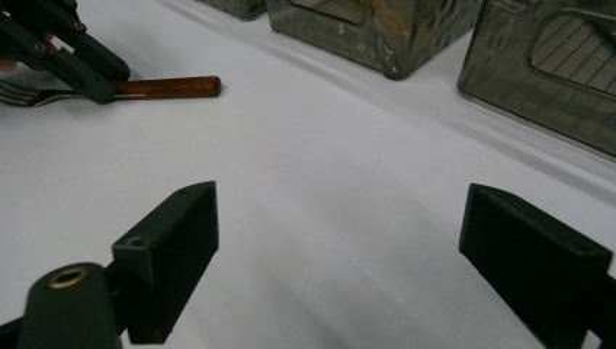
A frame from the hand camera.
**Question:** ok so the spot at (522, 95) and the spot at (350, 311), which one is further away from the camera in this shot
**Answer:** the spot at (522, 95)

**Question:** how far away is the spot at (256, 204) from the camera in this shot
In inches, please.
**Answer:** Looks like 6.6 inches.

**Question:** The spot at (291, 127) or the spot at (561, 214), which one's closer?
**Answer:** That's the spot at (561, 214).

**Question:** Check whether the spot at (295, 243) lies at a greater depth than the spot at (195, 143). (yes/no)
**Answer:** no

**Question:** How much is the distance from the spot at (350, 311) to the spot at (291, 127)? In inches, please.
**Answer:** I'd say 4.7 inches.

